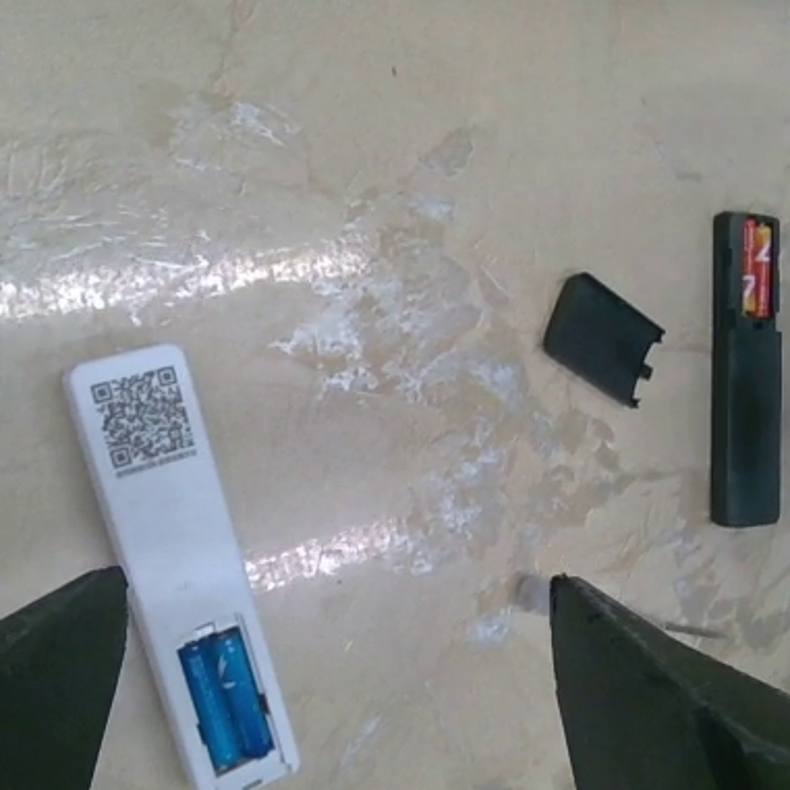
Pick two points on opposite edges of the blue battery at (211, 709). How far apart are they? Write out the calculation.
Real size ≈ 4.4 cm
Edges: (194, 641), (227, 767)
Size in pixels = sqrt((227 - 194)^2 + (767 - 641)^2) = 130 px
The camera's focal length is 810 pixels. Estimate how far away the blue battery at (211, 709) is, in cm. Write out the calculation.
Distance from the camera = focal length * real size / size in pixels = 810 * 4.4 / 130 = 27.4 cm
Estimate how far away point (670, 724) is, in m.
0.09
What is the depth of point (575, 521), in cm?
35.0
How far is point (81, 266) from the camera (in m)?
0.25
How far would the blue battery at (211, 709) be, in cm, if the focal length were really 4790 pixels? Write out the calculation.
Distance from the camera = focal length * real size / size in pixels = 4790 * 4.4 / 130 = 162.1 cm
